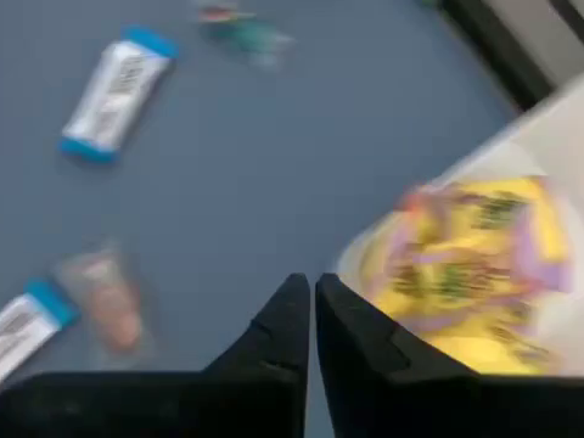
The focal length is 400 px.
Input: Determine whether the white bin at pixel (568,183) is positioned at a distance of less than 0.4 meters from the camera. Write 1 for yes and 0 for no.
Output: 1
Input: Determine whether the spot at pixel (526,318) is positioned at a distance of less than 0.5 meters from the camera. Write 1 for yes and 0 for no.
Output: 1
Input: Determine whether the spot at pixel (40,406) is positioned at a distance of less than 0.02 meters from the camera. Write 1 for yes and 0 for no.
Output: 0
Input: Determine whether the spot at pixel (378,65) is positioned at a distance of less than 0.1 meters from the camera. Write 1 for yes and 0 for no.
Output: 0
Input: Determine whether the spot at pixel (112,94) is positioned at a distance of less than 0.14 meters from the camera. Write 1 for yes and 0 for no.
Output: 0
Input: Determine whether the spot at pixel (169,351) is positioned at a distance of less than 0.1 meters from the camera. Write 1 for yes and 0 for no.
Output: 0
